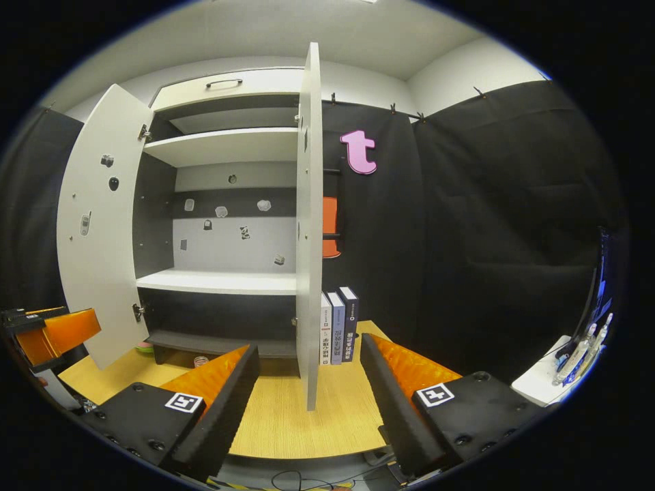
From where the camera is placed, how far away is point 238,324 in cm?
69.2

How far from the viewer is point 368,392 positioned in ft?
1.666

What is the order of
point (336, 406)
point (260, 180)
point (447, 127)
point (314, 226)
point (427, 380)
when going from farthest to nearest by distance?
point (447, 127)
point (260, 180)
point (336, 406)
point (314, 226)
point (427, 380)

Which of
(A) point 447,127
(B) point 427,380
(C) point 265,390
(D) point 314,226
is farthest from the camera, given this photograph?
(A) point 447,127

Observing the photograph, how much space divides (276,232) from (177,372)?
2.244 feet

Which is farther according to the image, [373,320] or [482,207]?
[373,320]

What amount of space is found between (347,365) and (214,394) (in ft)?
2.438

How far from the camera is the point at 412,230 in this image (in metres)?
1.089

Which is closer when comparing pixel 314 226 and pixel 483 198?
pixel 314 226

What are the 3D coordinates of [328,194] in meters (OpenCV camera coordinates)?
(0.008, -0.272, 1.004)

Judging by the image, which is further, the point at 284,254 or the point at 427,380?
the point at 284,254

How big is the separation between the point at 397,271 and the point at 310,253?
925mm

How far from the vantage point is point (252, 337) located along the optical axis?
62.1 centimetres

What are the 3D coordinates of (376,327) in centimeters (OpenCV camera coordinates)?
(25.9, 47.1, 102.4)

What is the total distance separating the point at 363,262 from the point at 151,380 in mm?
1056

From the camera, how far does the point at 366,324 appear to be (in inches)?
41.35

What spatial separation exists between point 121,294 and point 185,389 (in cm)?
56.5

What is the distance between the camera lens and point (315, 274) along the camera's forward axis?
262 millimetres

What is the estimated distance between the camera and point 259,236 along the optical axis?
0.782 meters

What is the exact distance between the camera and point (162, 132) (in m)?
0.481

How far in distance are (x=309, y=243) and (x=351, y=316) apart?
0.490 metres

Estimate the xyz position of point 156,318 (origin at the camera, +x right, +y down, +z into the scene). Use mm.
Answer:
(-579, 285, 536)

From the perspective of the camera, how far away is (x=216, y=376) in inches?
3.41
